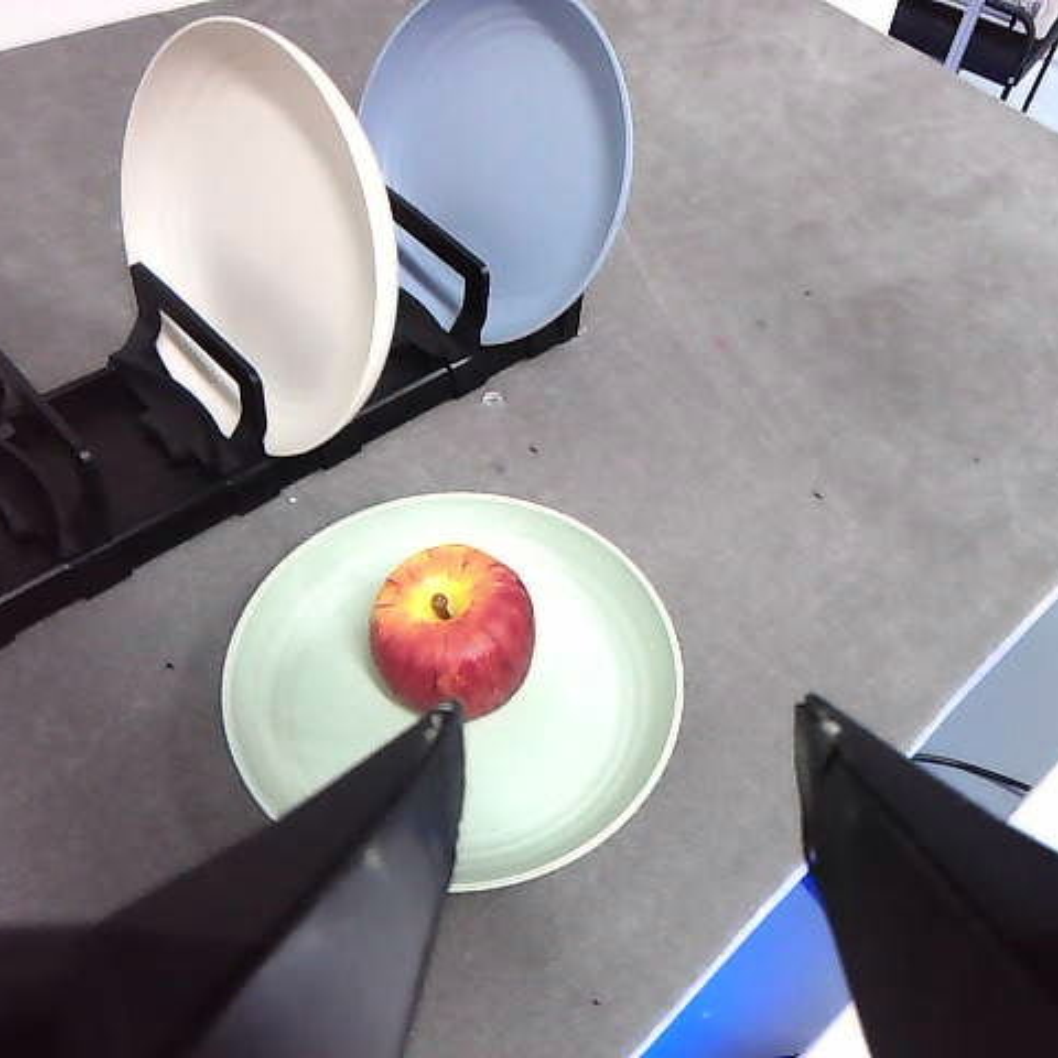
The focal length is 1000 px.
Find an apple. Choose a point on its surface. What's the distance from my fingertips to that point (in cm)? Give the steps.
Where the fingertips would meet: at (630, 732), depth ~ 13.3 cm
Apple: at (452, 629), depth ~ 41.9 cm
Ahead = object depth - fingertip depth = 41.9 - 13.3 = 28.6 cm
Right of the fingertips ~ -7.5 cm
Down from the fingertips ~ 1.5 cm
Total distance = sqrt(ahead**2 + right**2 + down**2) = sqrt(28.6**2 + (-7.5)**2 + 1.5**2) = 29.6 cm
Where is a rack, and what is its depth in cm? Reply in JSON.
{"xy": [40, 494], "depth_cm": 47.7}
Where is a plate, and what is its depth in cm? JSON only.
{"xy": [583, 750], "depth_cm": 45.1}
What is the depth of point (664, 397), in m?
0.609
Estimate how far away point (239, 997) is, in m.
0.072
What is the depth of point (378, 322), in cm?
44.8
